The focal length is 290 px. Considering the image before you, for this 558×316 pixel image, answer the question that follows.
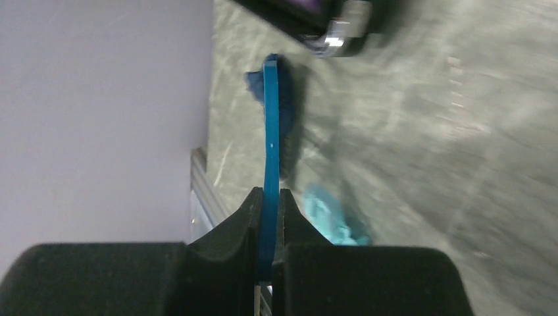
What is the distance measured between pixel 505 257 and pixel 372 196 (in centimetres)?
6.7

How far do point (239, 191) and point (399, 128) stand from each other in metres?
0.225

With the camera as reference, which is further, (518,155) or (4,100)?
(4,100)

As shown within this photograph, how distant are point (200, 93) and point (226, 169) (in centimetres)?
11.7

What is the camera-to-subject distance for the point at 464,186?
4.82 inches

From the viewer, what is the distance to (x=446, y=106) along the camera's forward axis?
0.122 m

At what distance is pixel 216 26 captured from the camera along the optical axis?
0.297 meters

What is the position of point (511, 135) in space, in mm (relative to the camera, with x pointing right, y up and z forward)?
(84, 8, 105)

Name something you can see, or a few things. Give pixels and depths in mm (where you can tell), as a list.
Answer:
- teal scrap [332,214]: 200 mm
- dark blue scrap [253,82]
- blue brush [270,118]

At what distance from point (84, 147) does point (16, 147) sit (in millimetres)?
62

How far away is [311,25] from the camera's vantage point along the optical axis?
130mm

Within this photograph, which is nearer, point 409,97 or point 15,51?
point 409,97

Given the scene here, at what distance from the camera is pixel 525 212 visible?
4.17 inches

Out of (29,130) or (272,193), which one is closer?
(272,193)

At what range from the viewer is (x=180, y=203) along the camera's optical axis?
0.503m

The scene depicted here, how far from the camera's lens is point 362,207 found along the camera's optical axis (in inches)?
6.89

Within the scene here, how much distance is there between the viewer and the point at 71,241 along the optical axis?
0.422 m

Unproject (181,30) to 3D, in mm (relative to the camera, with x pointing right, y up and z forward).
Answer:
(-118, 145, 326)
